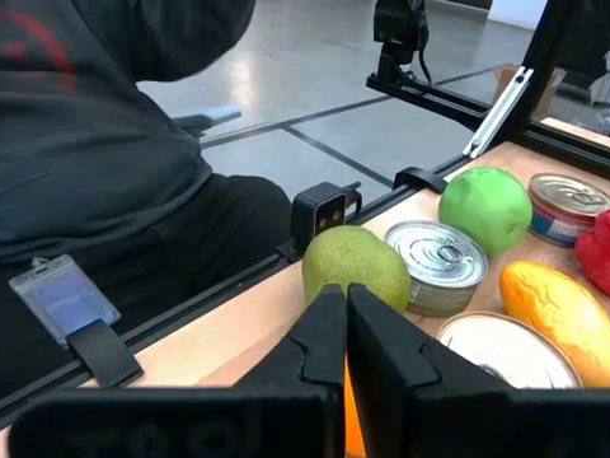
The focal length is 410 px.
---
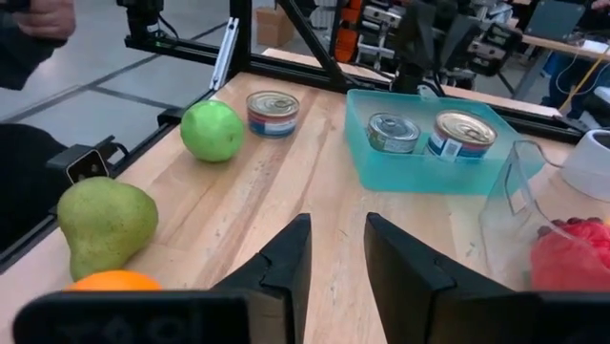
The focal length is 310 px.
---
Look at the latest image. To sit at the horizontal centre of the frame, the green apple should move right.
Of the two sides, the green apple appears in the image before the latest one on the right.
